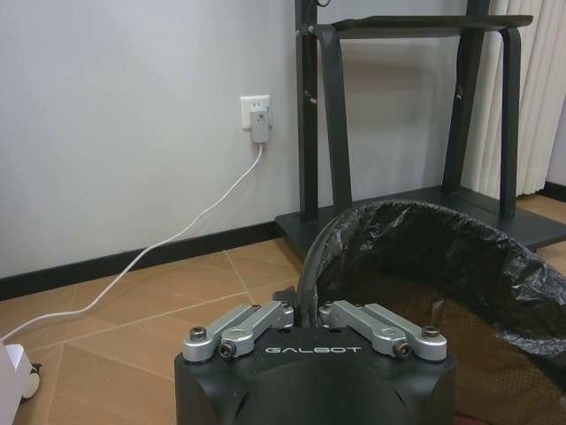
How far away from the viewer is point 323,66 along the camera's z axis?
2.340 feet

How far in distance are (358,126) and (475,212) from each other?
425 mm

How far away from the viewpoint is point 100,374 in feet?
2.049

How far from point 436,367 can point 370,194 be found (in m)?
1.097

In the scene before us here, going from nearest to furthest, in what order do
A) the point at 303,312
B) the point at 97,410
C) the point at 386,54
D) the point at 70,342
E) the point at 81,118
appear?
the point at 303,312 < the point at 97,410 < the point at 70,342 < the point at 81,118 < the point at 386,54

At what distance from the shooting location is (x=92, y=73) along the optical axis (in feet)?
2.477

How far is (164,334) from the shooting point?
2.342 ft

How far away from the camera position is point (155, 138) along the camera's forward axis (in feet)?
2.804

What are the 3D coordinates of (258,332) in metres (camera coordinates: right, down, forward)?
(-0.010, 0.044, 0.132)

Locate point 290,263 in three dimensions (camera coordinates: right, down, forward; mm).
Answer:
(17, 129, 956)

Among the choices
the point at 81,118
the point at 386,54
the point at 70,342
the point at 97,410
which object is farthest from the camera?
the point at 386,54

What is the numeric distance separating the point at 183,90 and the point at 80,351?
613mm

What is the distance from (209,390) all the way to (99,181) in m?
0.863

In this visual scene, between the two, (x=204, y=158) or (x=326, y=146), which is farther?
(x=326, y=146)

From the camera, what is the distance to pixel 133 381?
61.0cm

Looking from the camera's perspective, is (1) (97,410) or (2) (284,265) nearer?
(1) (97,410)

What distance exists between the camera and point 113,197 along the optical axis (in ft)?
2.844

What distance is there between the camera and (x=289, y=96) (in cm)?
94.5

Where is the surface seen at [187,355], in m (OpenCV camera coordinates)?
(-0.032, 0.047, 0.116)

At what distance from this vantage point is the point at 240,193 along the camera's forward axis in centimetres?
99.5

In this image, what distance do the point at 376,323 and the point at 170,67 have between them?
837mm

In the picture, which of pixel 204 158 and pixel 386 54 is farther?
pixel 386 54

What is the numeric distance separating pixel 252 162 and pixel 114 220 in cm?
39.2
